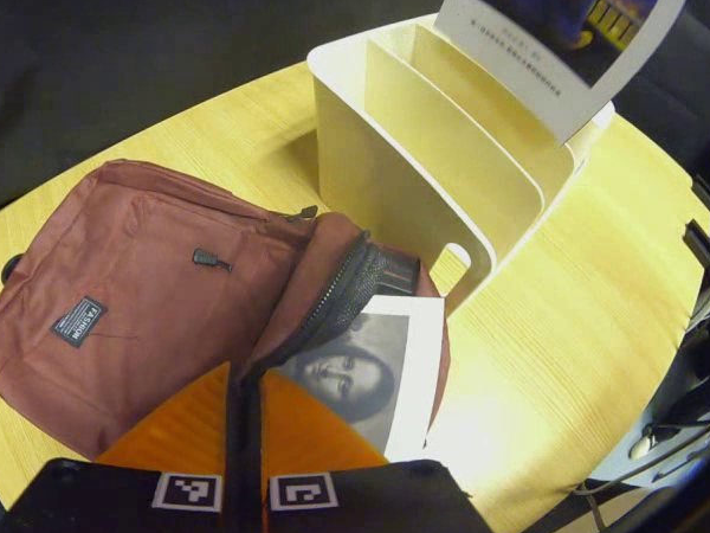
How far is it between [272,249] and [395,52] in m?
0.285

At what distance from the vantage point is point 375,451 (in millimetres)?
94

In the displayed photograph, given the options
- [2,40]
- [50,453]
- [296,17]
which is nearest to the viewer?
[2,40]

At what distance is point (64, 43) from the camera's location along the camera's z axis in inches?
9.90

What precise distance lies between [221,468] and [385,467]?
1.55 inches

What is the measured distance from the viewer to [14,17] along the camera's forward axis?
177 mm

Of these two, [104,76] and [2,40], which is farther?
[104,76]

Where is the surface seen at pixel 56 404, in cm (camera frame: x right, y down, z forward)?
(-22.1, 13.9, 21.5)

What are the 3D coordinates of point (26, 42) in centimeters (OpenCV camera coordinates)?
(-32.2, -26.8, 21.3)

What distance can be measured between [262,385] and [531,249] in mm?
412

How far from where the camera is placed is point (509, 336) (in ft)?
1.289

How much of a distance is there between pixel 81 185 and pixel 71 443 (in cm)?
28.1

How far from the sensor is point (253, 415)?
0.108 meters

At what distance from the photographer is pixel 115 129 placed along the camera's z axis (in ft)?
1.388

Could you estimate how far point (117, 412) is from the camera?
0.789ft

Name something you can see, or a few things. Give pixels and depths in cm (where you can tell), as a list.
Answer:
- grey portrait cover (379, 368)
- white bookshelf (421, 155)
- maroon schoolbag (114, 297): 27.7 cm

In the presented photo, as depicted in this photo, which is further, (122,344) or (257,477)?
(122,344)

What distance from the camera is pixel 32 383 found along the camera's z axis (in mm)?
211
